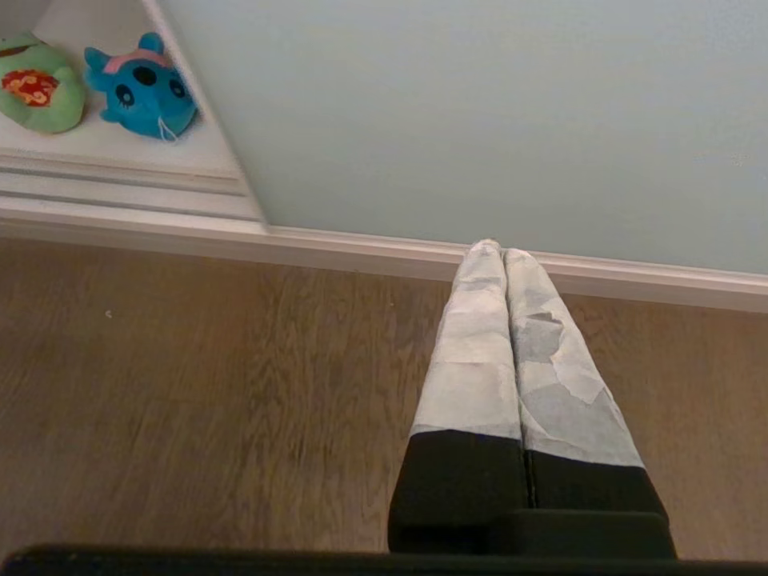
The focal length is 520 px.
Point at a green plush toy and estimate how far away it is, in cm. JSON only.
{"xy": [18, 73], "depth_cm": 74.1}
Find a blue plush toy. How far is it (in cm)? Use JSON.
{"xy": [152, 106], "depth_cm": 73.2}
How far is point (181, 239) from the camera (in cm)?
76.8
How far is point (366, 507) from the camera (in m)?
0.655
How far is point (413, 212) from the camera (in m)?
0.685
